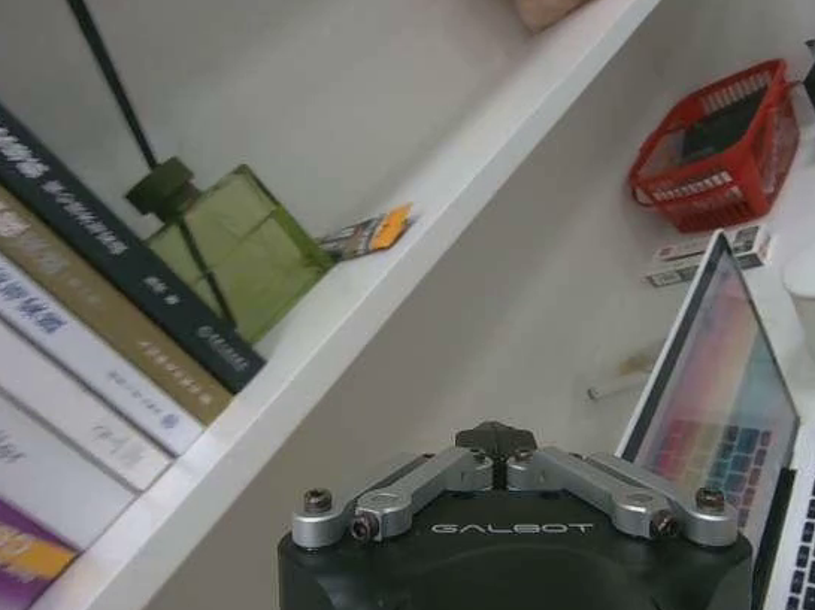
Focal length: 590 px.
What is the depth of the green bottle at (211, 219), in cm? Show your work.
True size ≈ 12.0 cm
Edge pixels: (158, 166), (294, 302)
Apparent size = √((294 - 158)² + (302 - 166)²) = 192 px
Distance from the camera = focal length × true size / apparent size = 590 × 12.0 / 192 = 36.9 cm
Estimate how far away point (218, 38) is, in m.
0.515
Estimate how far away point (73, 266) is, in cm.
27.6
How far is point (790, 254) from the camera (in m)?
0.670
